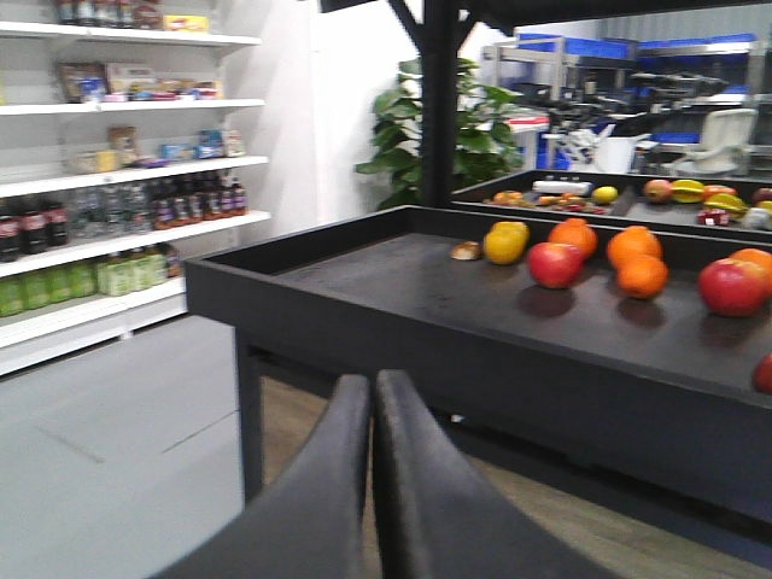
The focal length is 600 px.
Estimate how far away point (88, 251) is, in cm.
264.9
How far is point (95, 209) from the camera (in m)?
2.889
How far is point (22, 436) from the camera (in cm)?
196.8
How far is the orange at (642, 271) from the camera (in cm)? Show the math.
Actual span ≈ 7.6 cm
Edge pixels: (642, 255), (642, 298)
Span in pixels = 298 - 255 = 43 px
Distance from the camera = focal length · actual span / span in pixels = 600 · 7.6 / 43 = 106.0 cm
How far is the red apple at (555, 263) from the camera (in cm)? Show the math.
Actual span ≈ 8.2 cm
Edge pixels: (555, 243), (555, 287)
Span in pixels = 287 - 243 = 44 px
Distance from the camera = focal length · actual span / span in pixels = 600 · 8.2 / 44 = 111.8 cm
